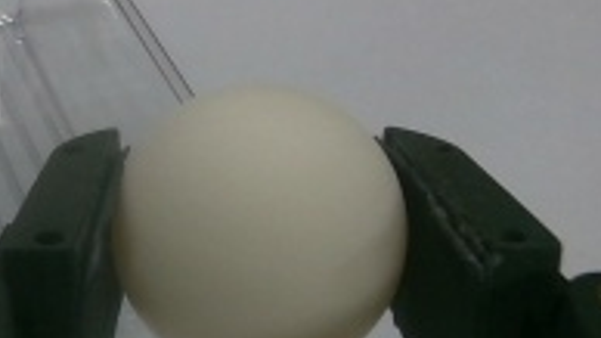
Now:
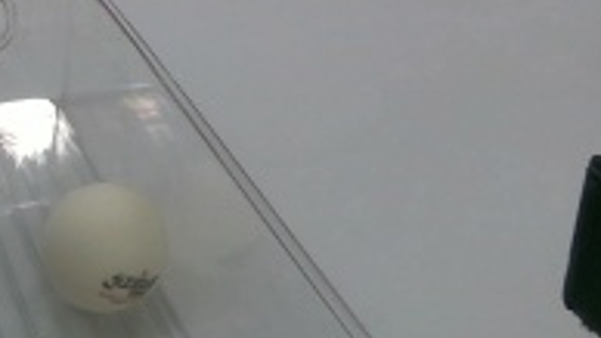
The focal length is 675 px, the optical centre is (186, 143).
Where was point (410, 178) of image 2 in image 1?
[401, 107]
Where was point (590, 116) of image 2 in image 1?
[594, 32]
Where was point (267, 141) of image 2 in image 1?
[249, 63]
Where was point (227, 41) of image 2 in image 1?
out of view
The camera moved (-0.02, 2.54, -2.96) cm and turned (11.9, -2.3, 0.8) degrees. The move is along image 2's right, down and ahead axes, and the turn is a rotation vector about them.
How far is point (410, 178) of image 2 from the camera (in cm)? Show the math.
Match in image 1: (401, 107)
Lens distortion: small
Without the rotation = (401, 107) rotated by (-11.9, 2.3, -0.8) degrees = (434, 245)
Disparity in y = 245 − 178 = 67 px
Pixels from centre = 245 − 143 = 102 px
Depth = (focal length × move down − pixels from centre × move ahead) ÷ disparity = (675 × 2.54 − 102 × (-2.96)) ÷ 67 = (1714.5 − (-301.92)) ÷ 67 = 2016.42 ÷ 67 = 30.1 cm
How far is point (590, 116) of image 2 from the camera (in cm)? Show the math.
Match in image 1: (594, 32)
Lens distortion: small
Without the rotation = (594, 32) rotated by (-11.9, 2.3, -0.8) degrees = (626, 166)
Disparity in y = 166 − 116 = 50 px
Pixels from centre = 166 − 143 = 23 px
Depth = (focal length × move down − pixels from centre × move ahead) ÷ disparity = (675 × 2.54 − 23 × (-2.96)) ÷ 50 = (1714.5 − (-68.08)) ÷ 50 = 1782.58 ÷ 50 = 35.7 cm
